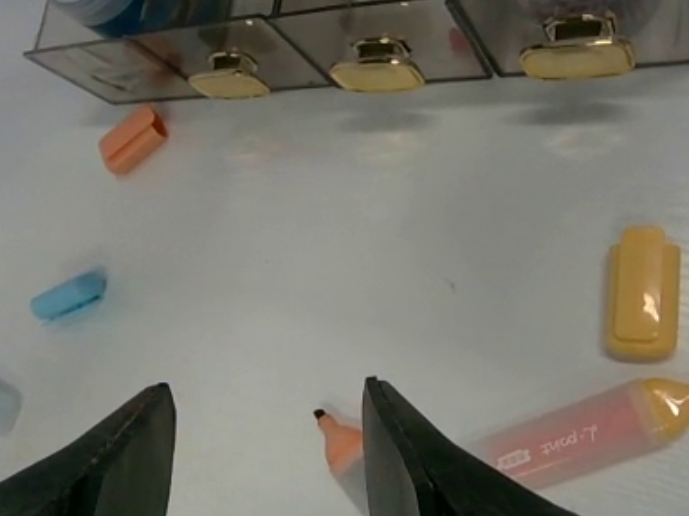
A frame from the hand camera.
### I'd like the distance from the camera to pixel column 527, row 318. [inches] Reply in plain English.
Pixel column 527, row 318 sits 11.3 inches from the camera.

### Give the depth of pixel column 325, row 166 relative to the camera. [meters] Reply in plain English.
From the lens, pixel column 325, row 166 is about 0.348 meters away.

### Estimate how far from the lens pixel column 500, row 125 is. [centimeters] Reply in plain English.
Along the camera's viewing axis, pixel column 500, row 125 is 31.2 centimeters out.

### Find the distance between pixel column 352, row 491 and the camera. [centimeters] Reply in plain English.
The camera is separated from pixel column 352, row 491 by 30.0 centimeters.

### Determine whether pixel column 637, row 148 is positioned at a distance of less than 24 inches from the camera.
yes

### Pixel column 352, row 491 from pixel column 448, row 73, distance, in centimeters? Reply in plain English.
As the crow flies, pixel column 352, row 491 to pixel column 448, row 73 is 18.5 centimeters.

